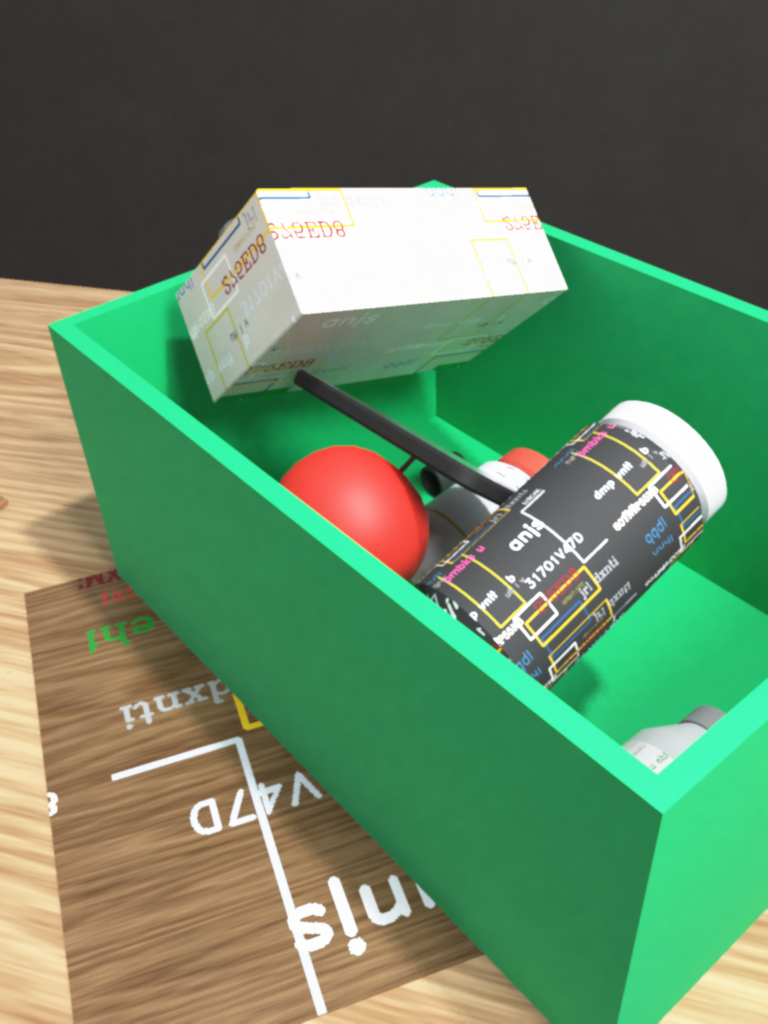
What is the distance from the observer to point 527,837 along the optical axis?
0.346 metres

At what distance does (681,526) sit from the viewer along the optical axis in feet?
1.284

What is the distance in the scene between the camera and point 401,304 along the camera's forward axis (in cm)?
47.2

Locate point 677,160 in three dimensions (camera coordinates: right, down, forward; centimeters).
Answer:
(25.9, -31.0, 90.0)

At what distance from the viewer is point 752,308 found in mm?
491

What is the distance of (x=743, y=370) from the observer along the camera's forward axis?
0.503 m

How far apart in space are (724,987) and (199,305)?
38.3 centimetres

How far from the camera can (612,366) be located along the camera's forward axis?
1.874 ft

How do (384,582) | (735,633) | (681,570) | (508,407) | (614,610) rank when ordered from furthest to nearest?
(508,407) → (681,570) → (735,633) → (614,610) → (384,582)

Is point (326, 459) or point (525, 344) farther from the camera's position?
point (525, 344)

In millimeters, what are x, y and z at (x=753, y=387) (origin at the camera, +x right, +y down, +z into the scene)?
(182, -61, 503)

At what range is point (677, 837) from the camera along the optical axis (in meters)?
0.297

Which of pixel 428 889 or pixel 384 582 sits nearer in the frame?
pixel 384 582

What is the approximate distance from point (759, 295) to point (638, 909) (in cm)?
77.1

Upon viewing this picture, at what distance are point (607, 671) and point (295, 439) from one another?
0.244 meters

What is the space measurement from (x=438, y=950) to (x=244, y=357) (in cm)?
27.7

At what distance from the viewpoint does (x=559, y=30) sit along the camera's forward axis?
0.861 meters
